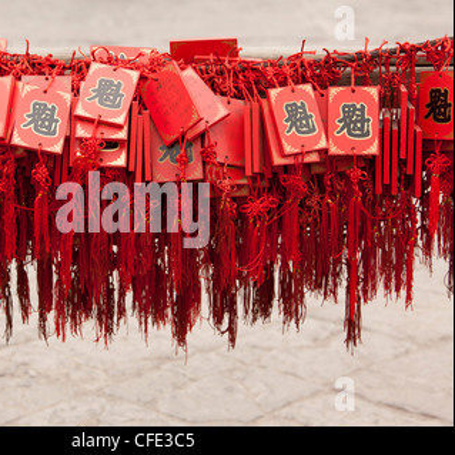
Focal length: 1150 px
In the real world, how long is the red plastic tag seen at x=170, y=103? Round it.
-> 0.1 meters
